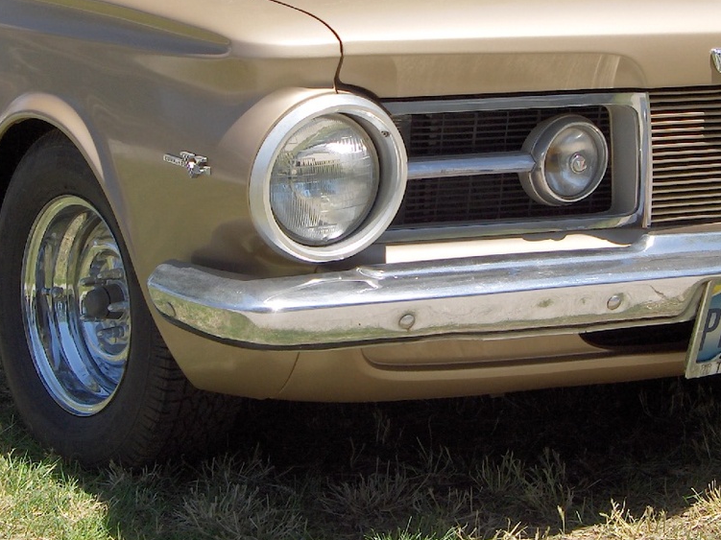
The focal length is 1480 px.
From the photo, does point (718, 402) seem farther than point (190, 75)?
Yes

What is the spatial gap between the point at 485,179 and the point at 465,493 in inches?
29.4

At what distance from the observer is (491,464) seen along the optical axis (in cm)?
327

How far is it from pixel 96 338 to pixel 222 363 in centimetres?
75

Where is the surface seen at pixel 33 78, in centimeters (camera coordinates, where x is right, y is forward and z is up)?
(-68, 308, 40)

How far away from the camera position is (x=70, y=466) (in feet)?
10.5

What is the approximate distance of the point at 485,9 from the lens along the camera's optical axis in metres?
2.64

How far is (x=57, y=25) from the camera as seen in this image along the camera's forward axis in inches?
117

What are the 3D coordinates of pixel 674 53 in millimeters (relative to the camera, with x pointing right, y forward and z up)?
(583, 2723, 403)

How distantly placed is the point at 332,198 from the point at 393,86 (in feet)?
0.71

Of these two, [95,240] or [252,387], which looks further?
[95,240]

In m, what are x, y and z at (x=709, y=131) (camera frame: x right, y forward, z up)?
(0.67, 2.83, 0.27)

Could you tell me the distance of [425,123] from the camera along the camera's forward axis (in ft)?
8.69

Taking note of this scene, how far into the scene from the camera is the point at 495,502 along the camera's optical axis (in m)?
3.12

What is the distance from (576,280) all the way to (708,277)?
0.93ft

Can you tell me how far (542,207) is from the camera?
9.12 feet

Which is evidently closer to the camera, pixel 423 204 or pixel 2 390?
pixel 423 204

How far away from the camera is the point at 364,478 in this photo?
320 cm

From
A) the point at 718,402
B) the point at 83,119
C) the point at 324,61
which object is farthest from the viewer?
the point at 718,402

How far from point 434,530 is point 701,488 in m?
0.63

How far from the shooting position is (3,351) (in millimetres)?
3383

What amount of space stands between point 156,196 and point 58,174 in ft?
1.53

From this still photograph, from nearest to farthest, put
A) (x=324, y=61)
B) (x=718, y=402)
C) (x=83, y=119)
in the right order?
(x=324, y=61) < (x=83, y=119) < (x=718, y=402)
